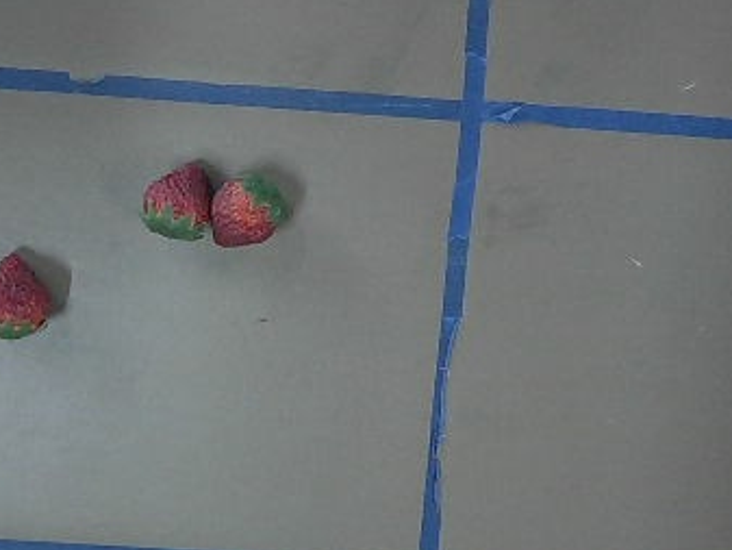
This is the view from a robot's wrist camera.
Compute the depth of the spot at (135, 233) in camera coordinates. 48.6 centimeters
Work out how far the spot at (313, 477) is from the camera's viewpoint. 51.2 centimeters
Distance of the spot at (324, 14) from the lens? 46.3 centimeters
